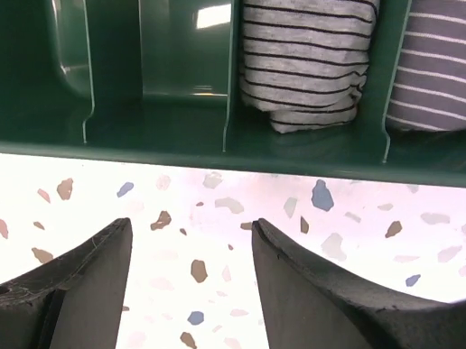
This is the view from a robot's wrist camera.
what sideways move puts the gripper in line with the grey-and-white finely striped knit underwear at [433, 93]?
9.4 cm right

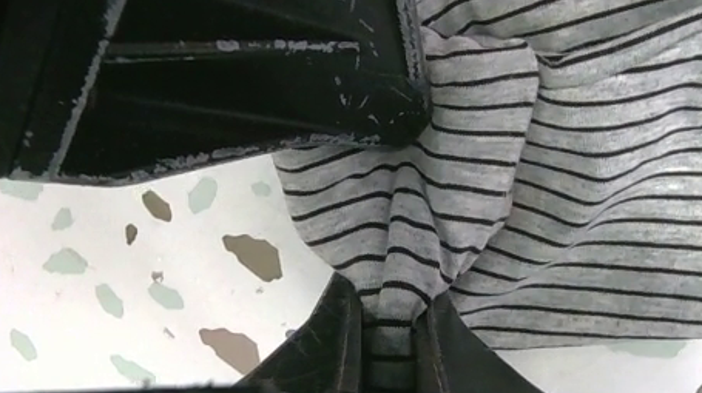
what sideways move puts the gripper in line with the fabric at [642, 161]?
5.7 cm right

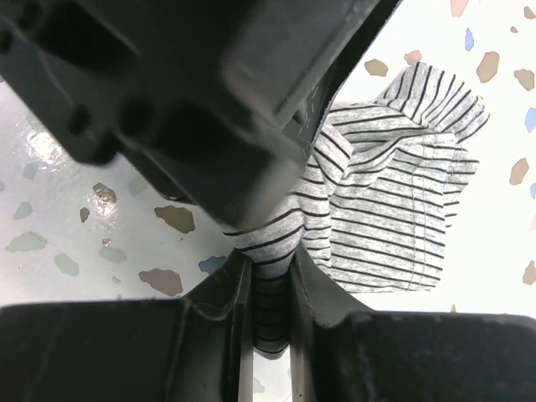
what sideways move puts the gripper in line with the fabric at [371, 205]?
4.8 cm right

